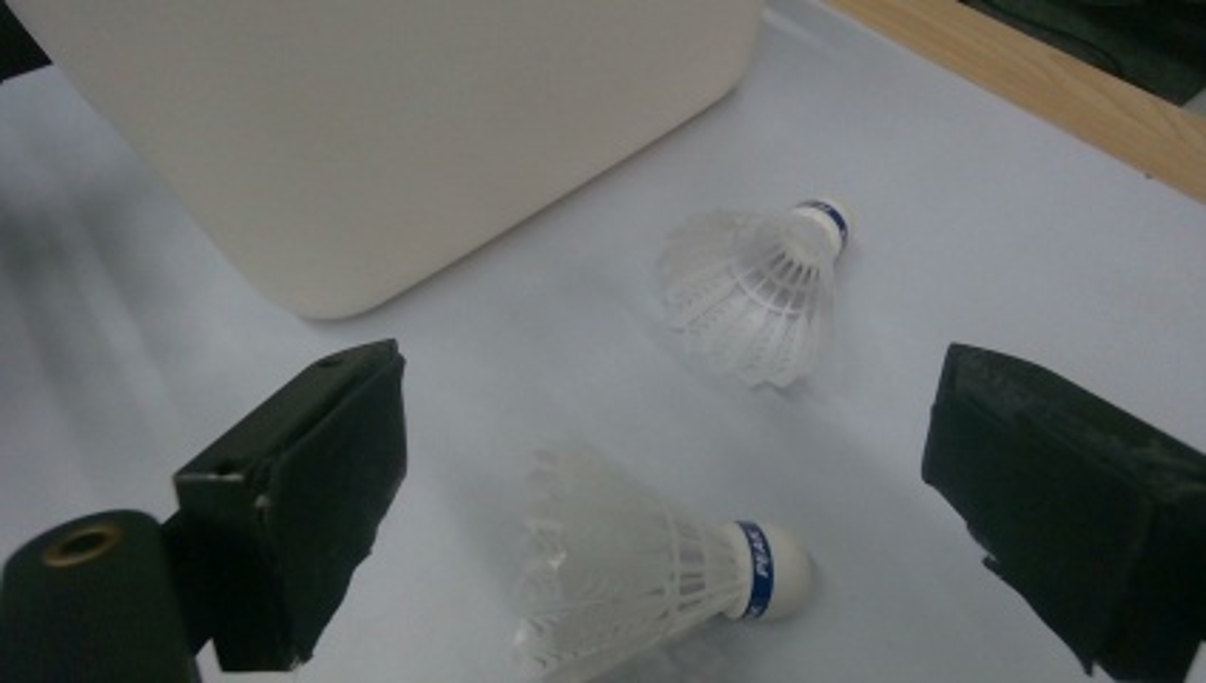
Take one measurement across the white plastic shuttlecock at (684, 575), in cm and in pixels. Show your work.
Physical size: about 8.2 cm
Edges: (523, 560), (806, 587)
Apparent size = sqrt((806 - 523)^2 + (587 - 560)^2) = 284 px
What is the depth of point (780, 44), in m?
0.326
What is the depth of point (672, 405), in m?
0.216
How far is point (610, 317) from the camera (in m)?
0.235
